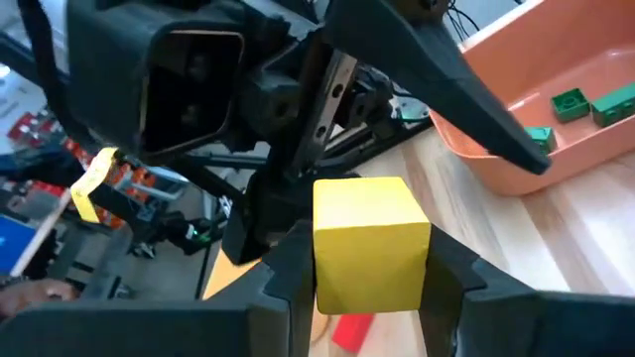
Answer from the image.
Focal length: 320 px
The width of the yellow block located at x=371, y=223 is 3.0 centimeters.
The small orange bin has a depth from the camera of 42.6 centimeters.
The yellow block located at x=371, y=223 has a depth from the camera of 8.4 centimeters.
